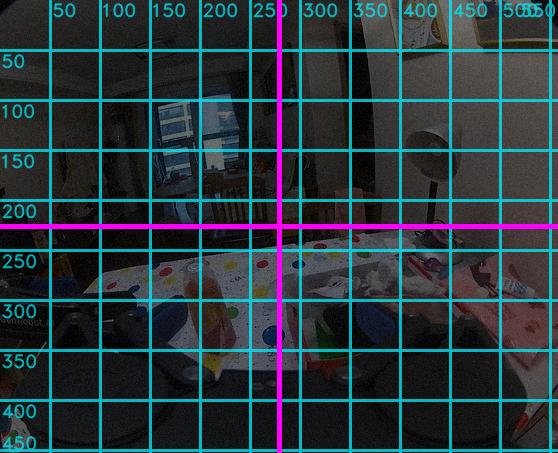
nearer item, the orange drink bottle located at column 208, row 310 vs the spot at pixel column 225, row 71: the orange drink bottle located at column 208, row 310
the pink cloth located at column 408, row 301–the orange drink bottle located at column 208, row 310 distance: 32 centimetres
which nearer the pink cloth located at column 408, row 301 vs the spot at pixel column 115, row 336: the spot at pixel column 115, row 336
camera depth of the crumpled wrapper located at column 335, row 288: 39 centimetres
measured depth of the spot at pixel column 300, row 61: 202 centimetres
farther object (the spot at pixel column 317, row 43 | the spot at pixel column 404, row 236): the spot at pixel column 317, row 43
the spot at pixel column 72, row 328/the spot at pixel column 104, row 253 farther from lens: the spot at pixel column 104, row 253
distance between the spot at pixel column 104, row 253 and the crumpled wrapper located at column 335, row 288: 331 centimetres
